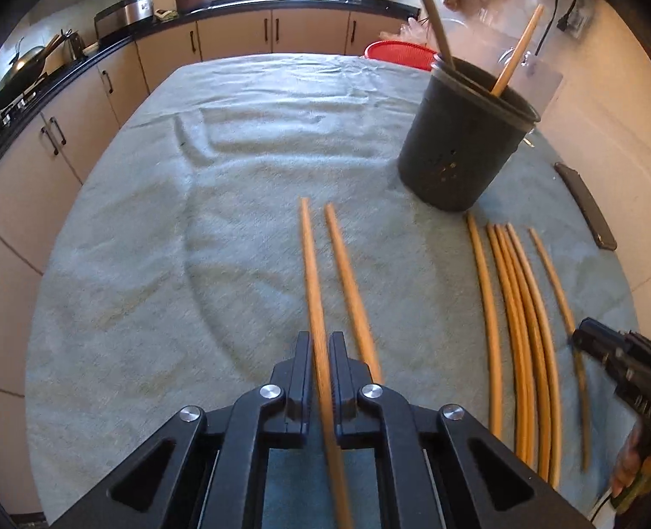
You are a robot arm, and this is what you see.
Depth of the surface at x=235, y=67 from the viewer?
It's about 30.3 cm away.
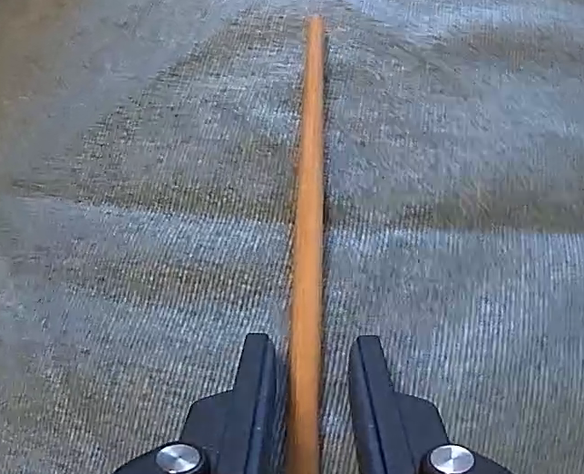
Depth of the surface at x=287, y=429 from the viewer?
It's about 12.4 cm away.
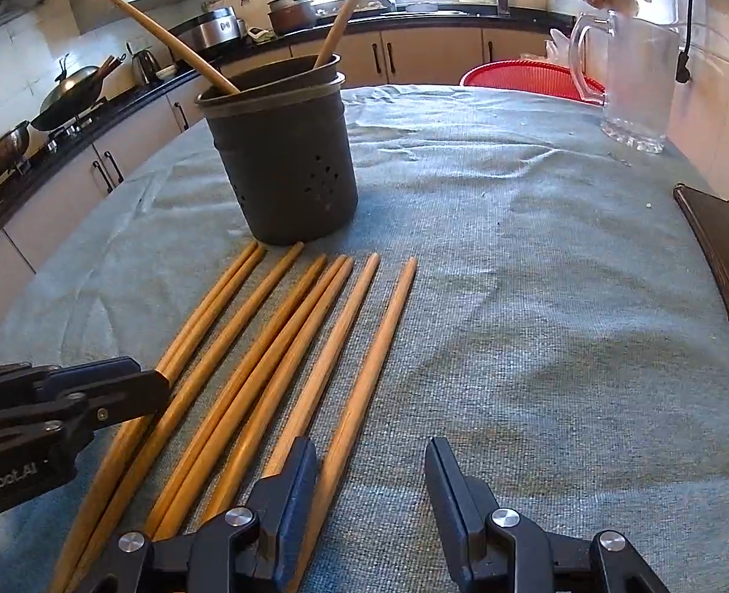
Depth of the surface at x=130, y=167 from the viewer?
It's about 100.4 cm away.
